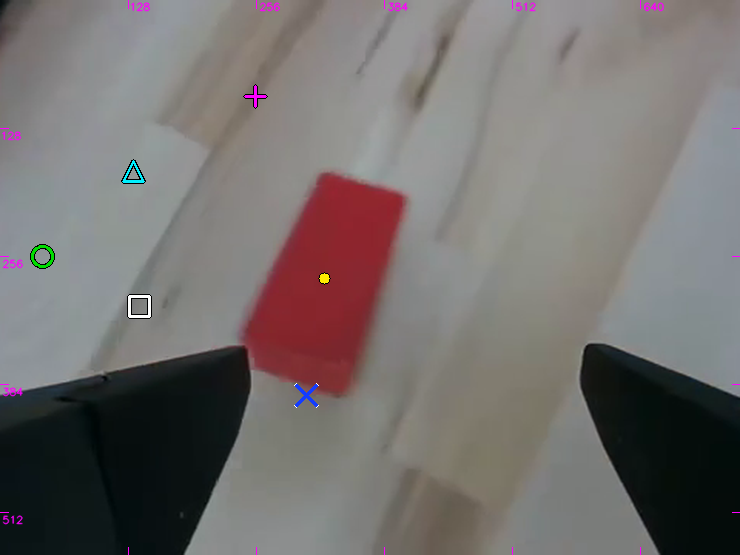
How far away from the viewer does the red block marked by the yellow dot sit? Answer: 13.4 centimetres.
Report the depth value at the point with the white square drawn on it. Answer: 15.6 centimetres.
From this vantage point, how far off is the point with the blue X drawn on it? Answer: 14.7 centimetres.
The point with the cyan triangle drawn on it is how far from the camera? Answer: 16.3 centimetres.
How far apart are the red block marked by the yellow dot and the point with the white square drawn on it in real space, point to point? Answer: 6.4 centimetres.
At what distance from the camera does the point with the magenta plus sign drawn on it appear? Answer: 16.3 centimetres.
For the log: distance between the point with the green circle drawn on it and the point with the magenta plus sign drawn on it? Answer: 8.6 centimetres.
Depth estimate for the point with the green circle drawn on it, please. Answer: 16.1 centimetres.
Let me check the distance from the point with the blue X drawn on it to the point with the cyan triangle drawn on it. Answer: 9.2 centimetres.
